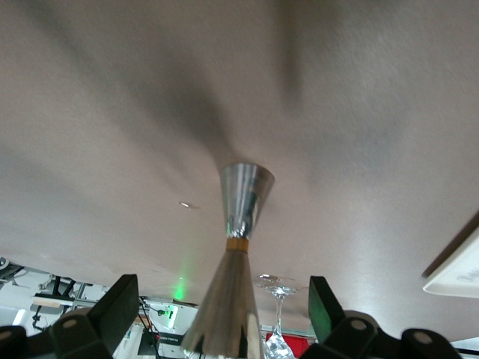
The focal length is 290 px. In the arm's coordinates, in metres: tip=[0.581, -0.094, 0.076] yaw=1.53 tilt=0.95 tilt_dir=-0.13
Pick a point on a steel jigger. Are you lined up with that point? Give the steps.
Steel jigger: pixel (242, 224)
Spot straight below the gripper: (227, 262)
Offset right in the image ≈ 0.006 m
Offset up in the image ≈ -0.003 m
Image right, in the arm's axes = (cos(yaw), sin(yaw)) = (cos(1.53), sin(1.53)) = (0.041, 0.999)
Image up, in the arm's axes = (-sin(yaw), cos(yaw)) = (-0.999, 0.041)
Move = offset right × image right + offset up × image up = 0.006 × (0.041, 0.999) + (-0.003) × (-0.999, 0.041) = (0.003, 0.006) m
Goal = tip + move = (0.581, -0.094) + (0.003, 0.006) = (0.584, -0.088) m
Length of the move = √(0.003² + 0.006²) = 0.007 m
Lined up (within 0.02 m)? 0.007 < 0.02, so yes
